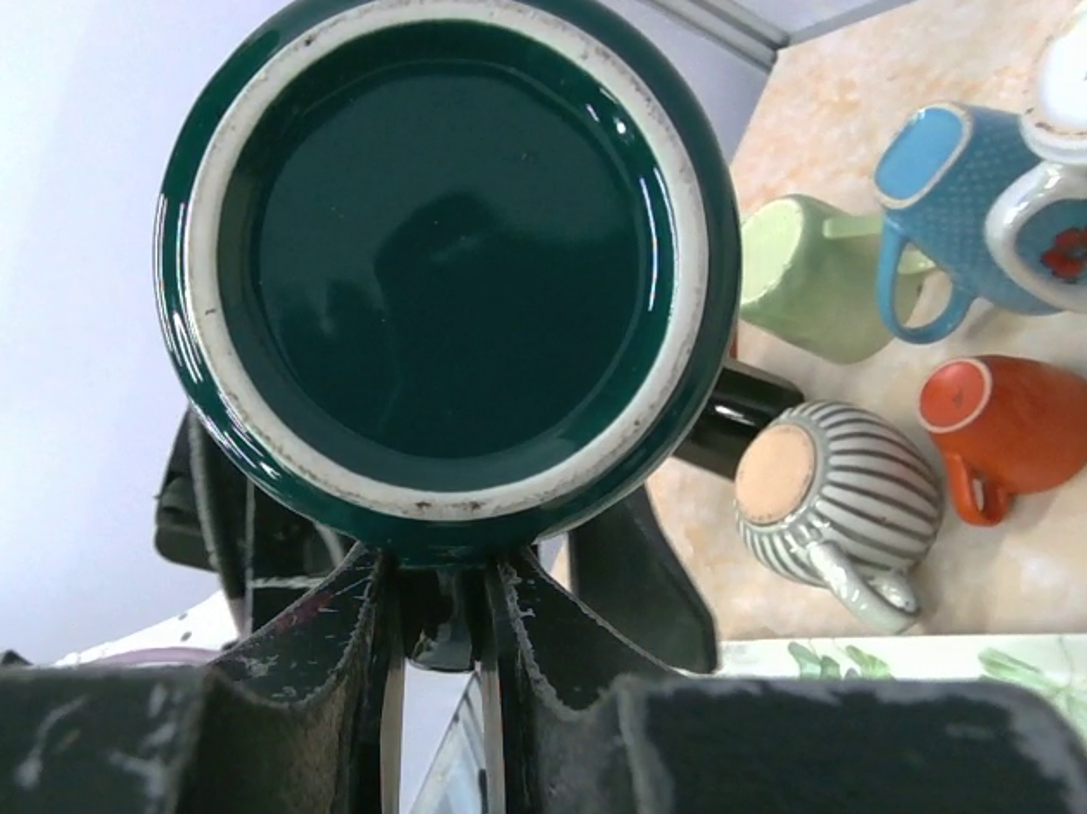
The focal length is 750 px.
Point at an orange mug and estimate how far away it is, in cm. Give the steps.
Position in the image: (1017, 424)
Edges: (991, 355), (1041, 491)
Apparent span = sqrt((1041 - 991)^2 + (491 - 355)^2) = 145 px
Real span: about 6.9 cm
Distance = focal length * real span / apparent span = 750 * 6.9 / 145 = 35.7 cm
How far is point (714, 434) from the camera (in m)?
0.499
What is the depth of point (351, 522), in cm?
10.3
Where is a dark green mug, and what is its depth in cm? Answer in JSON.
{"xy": [446, 261], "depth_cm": 9.9}
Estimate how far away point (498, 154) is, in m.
0.099
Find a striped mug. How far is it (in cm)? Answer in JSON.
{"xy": [826, 503], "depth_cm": 37.4}
